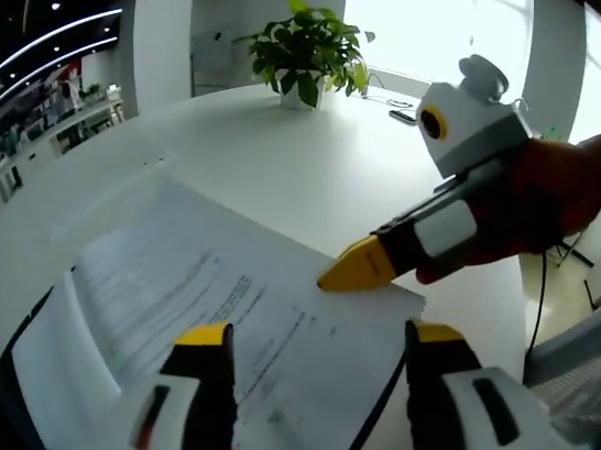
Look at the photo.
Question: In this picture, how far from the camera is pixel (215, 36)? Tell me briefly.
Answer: I'd say 2153 mm.

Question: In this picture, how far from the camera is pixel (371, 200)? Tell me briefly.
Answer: I'd say 290 mm.

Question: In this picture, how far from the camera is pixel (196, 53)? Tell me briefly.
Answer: I'd say 2387 mm.

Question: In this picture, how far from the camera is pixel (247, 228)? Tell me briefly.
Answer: I'd say 233 mm.

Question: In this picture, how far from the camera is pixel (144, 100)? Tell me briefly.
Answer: I'd say 1834 mm.

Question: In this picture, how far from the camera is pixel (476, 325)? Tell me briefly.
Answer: I'd say 152 mm.

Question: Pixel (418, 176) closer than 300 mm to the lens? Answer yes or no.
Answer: no

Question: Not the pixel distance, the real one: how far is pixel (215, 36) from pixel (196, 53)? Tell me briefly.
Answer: Around 427 mm, point to point.

